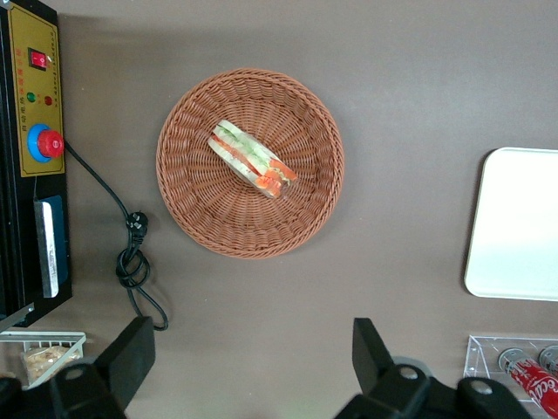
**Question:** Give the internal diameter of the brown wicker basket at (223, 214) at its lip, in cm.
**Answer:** 27.3

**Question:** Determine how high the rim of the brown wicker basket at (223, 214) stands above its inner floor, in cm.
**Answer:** 4.4

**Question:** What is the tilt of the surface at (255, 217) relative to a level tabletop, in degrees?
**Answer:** 5

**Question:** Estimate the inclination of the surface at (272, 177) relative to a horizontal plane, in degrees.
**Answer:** 65

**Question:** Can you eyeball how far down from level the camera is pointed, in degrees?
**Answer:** 80

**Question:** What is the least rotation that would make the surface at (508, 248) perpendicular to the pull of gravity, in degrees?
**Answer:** 0

